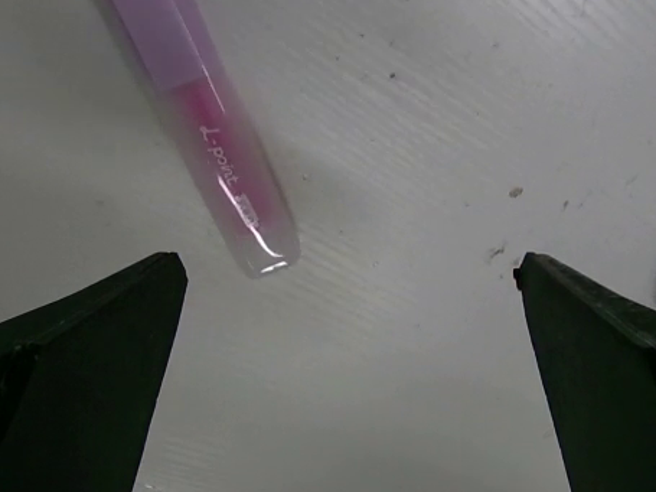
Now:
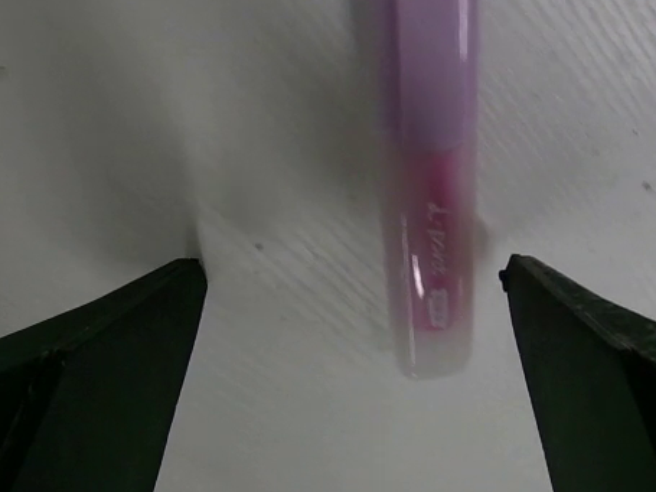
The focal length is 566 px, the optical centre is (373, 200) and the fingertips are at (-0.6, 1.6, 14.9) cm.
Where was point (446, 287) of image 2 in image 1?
[244, 192]
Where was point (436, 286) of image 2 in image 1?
[236, 193]
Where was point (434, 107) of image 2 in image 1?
[171, 52]
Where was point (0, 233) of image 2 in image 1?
out of view
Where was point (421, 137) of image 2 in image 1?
[167, 79]
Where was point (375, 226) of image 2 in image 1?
[178, 160]
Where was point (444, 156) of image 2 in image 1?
[195, 88]
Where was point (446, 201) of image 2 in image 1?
[212, 122]
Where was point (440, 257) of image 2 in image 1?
[228, 169]
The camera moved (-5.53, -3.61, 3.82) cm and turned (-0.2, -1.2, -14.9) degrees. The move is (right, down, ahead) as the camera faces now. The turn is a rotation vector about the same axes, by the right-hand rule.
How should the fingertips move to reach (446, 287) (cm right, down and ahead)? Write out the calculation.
Same point in image 1: (244, 192)
Lens distortion: small
Corrected for the turn = (244, 192) rotated by (0.2, 1.2, 14.9) degrees = (263, 159)
Disparity in x = 263 − 446 = -183 px
Pixels from centre = 263 − 373 = -110 px
Depth = (focal length × move right − pixels from centre × move ahead) ÷ disparity = (566 × (-5.53) − (-110) × 3.82) ÷ (-183) = (-3129.98 − (-420.2)) ÷ (-183) = -2709.78 ÷ (-183) = 14.8 cm
Right of the camera = (x − centre x) × depth ÷ focal length = (446 − 373) × 14.8 ÷ 566 = 1.9 cm
Down from the camera = (y − centre y) × depth ÷ focal length = (287 − 200) × 14.8 ÷ 566 = 2.3 cm
From the fingertips = (right, down, depth) − fingertips = (1.9, 2.3, 14.8) − (-0.6, 1.6, 14.9) = (2.5, 0.7, -0.1) cm
Would closing now pinch that exact spot? maybe
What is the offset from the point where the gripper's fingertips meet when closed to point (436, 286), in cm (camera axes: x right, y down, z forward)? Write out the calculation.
Same point in image 1: (236, 193)
Lens distortion: small
Corrected for the turn = (236, 193) rotated by (0.2, 1.2, 14.9) degrees = (255, 158)
Disparity in x = 255 − 436 = -181 px
Pixels from centre = 255 − 373 = -118 px
Depth = (focal length × move right − pixels from centre × move ahead) ÷ disparity = (566 × (-5.53) − (-118) × 3.82) ÷ (-181) = (-3129.98 − (-450.76)) ÷ (-181) = -2679.22 ÷ (-181) = 14.8 cm
Right of the camera = (x − centre x) × depth ÷ focal length = (436 − 373) × 14.8 ÷ 566 = 1.6 cm
Down from the camera = (y − centre y) × depth ÷ focal length = (286 − 200) × 14.8 ÷ 566 = 2.2 cm
From the fingertips = (right, down, depth) − fingertips = (1.6, 2.2, 14.8) − (-0.6, 1.6, 14.9) = (2.2, 0.6, -0.1) cm
Would closing now pinch that exact spot? maybe
